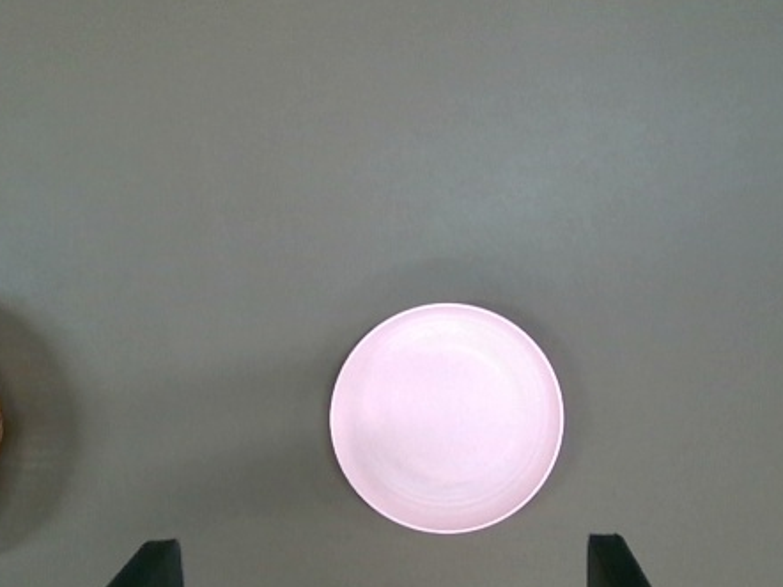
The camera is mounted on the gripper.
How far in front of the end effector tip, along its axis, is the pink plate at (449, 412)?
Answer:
Roughly 42.2 centimetres
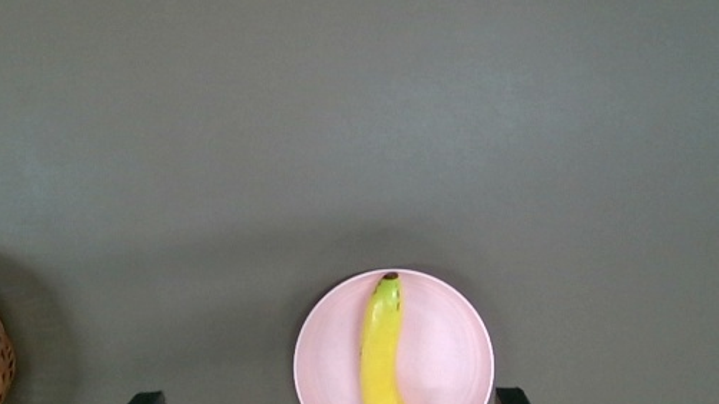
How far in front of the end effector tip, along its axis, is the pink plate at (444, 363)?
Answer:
Roughly 37.9 centimetres
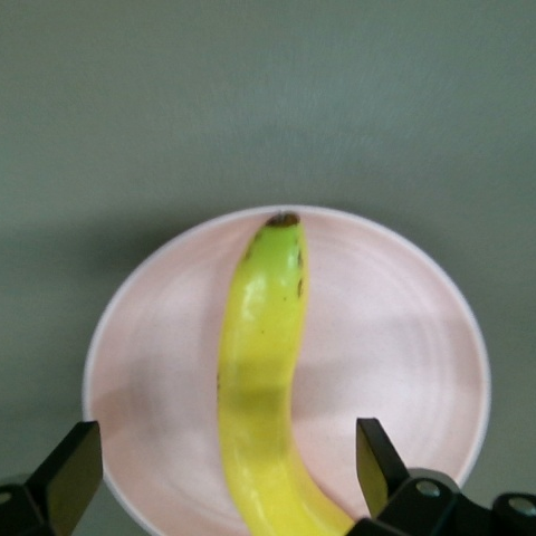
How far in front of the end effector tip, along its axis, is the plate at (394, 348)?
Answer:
Roughly 6.3 centimetres
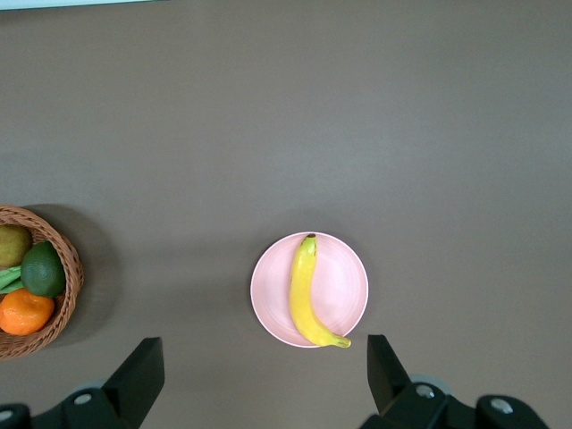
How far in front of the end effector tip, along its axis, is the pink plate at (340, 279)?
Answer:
Roughly 41.9 centimetres
